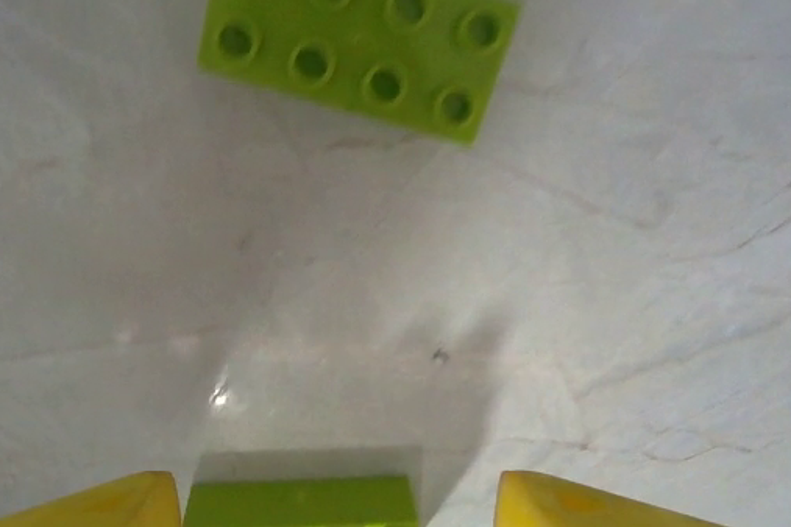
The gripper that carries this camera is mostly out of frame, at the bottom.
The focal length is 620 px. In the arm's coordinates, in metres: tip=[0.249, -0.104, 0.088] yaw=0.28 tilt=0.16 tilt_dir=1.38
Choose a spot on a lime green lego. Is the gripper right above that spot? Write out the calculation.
Lime green lego: pixel (314, 17)
Spot straight below the gripper: (313, 322)
Offset right in the picture ≈ 0.000 m
Offset up in the picture ≈ 0.073 m
Picture right, in the arm's axes = (cos(yaw), sin(yaw)) = (cos(0.28), sin(0.28)) = (0.961, 0.276)
Picture up, in the arm's axes = (-sin(yaw), cos(yaw)) = (-0.276, 0.961)
Move = offset right × picture right + offset up × picture up = 0.000 × (0.961, 0.276) + 0.073 × (-0.276, 0.961) = (-0.020, 0.070) m
New position = tip + move = (0.249, -0.104) + (-0.020, 0.070) = (0.229, -0.034) m
Length of the move = √((-0.020)² + 0.070²) = 0.073 m
Lined up (within 0.02 m)? 0.073 ≥ 0.02, so no
